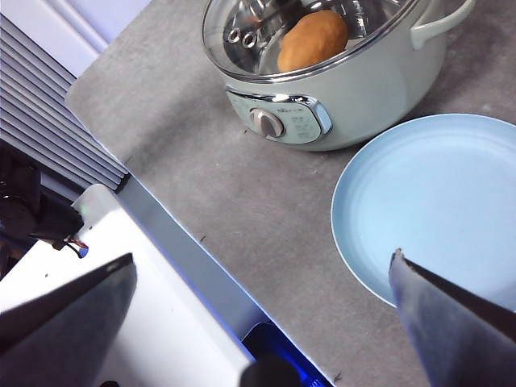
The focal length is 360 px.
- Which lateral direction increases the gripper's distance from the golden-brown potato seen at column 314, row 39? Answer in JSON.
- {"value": "left"}
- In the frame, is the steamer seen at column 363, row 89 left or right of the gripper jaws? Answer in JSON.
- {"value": "right"}
